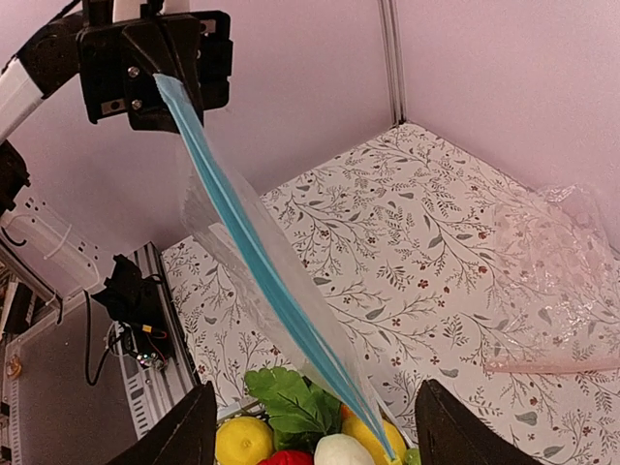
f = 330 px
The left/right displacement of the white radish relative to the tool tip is 20 mm to the right.
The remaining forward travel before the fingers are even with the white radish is 74 mm.
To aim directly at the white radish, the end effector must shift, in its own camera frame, down.
